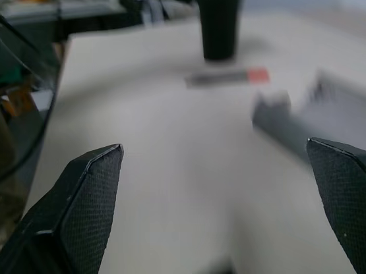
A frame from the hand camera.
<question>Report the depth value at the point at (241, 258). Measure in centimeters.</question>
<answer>Around 16.9 cm.</answer>
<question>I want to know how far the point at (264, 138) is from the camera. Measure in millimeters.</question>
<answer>Around 282 mm.</answer>
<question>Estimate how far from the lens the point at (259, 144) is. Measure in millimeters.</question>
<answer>Around 277 mm.</answer>
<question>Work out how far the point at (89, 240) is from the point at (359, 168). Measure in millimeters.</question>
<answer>Around 75 mm.</answer>
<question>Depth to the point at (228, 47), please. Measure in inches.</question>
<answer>Around 17.1 in.</answer>
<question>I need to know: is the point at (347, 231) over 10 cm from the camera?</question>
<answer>No.</answer>
